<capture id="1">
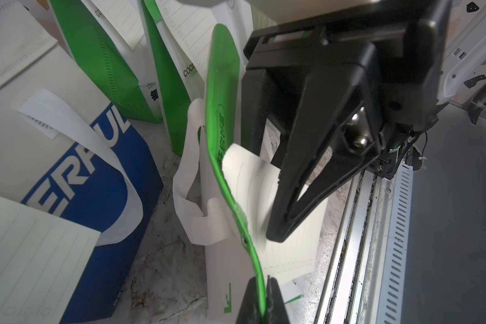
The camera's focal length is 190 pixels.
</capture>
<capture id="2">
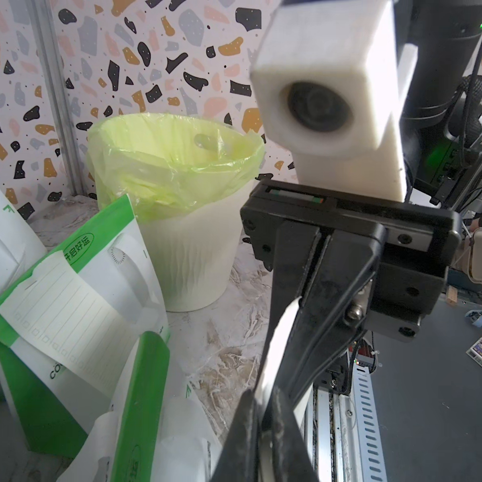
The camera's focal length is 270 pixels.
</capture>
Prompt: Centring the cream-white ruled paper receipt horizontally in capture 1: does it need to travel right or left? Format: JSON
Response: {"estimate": "right"}

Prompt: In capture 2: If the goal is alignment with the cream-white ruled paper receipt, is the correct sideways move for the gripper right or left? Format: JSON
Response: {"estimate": "left"}

